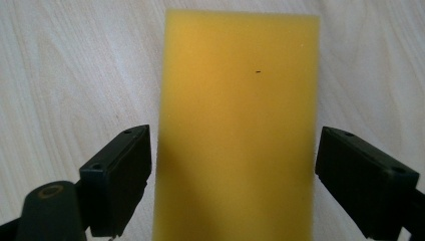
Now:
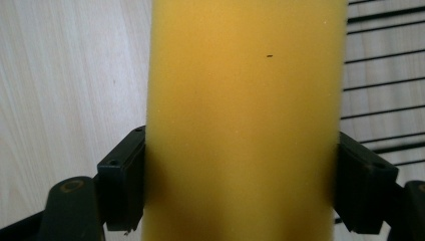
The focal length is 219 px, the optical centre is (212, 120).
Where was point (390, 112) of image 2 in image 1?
out of view
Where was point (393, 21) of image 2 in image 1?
out of view
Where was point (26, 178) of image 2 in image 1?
[59, 29]
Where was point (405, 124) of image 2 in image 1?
out of view
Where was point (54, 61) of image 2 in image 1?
out of view
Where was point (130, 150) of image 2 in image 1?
on the gripper
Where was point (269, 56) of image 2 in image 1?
moved
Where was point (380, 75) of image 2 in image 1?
out of view
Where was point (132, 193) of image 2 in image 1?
on the gripper
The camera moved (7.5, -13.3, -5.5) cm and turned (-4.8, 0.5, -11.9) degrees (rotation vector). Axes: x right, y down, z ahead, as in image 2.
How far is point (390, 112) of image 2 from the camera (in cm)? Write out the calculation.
Match in image 1: out of view, so can't triangulate
Estimated depth ≈ 17.6 cm
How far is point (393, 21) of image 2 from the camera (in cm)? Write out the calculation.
Match in image 1: out of view, so can't triangulate
Estimated depth ≈ 17.1 cm
